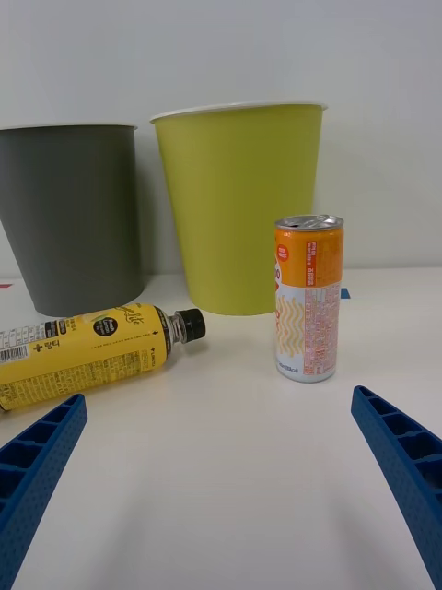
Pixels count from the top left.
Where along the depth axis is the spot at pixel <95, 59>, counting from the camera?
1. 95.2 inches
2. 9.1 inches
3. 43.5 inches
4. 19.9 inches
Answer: 4
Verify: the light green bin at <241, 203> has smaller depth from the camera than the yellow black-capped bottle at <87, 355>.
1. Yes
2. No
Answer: 2
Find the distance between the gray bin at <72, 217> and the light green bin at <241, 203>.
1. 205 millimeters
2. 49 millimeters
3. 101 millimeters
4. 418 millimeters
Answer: 1
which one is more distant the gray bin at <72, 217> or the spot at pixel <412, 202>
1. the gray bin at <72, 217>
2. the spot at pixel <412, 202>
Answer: 2
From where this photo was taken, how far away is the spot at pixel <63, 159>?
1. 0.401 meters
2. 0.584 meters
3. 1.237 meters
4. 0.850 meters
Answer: 1
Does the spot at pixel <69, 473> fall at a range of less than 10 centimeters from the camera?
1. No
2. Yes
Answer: 1
